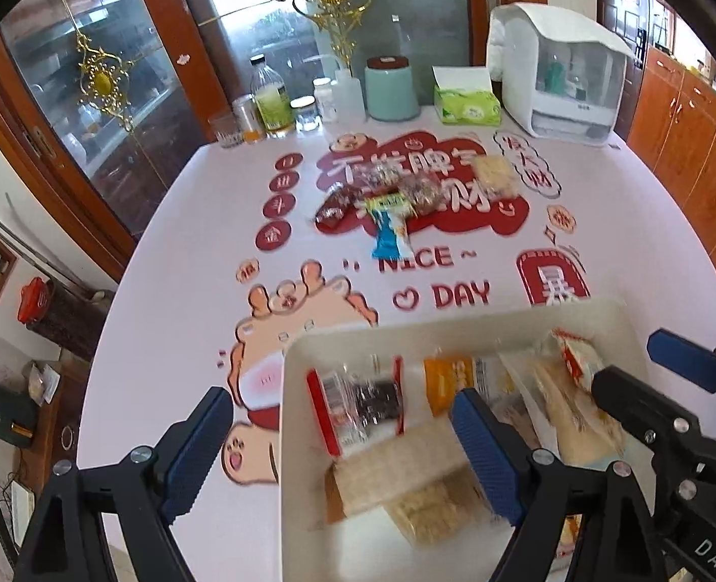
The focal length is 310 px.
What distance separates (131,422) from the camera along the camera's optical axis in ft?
0.96

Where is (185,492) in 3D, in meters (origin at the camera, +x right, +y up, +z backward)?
(-0.047, -0.055, -0.062)

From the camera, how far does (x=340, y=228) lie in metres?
0.42

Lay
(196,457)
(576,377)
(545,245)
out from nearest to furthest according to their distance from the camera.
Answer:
(196,457) < (576,377) < (545,245)

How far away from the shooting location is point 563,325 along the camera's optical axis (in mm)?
247

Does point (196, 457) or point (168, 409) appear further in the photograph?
point (168, 409)

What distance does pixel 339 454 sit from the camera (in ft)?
0.84

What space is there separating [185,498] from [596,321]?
33.8 centimetres

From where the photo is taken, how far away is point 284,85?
0.54 metres

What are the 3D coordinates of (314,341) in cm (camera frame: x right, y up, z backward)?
(-3.5, -4.1, -24.7)

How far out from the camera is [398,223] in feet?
1.24

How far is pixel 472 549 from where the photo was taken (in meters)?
0.19

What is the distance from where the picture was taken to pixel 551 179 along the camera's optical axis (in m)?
0.44

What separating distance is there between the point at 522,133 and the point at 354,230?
448mm

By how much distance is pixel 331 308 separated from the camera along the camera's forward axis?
0.35 m

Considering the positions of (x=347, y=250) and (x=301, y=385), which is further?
(x=347, y=250)

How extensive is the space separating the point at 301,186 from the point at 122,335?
0.38 metres

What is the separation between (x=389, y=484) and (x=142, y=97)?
977mm

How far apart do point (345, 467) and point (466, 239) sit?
0.30 m

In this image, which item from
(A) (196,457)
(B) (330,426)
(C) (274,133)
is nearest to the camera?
(A) (196,457)

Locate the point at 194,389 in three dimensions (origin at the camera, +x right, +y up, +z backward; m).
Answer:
(-0.190, -0.113, -0.314)

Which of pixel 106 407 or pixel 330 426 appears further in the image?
pixel 106 407

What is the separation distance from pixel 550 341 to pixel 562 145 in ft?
1.64
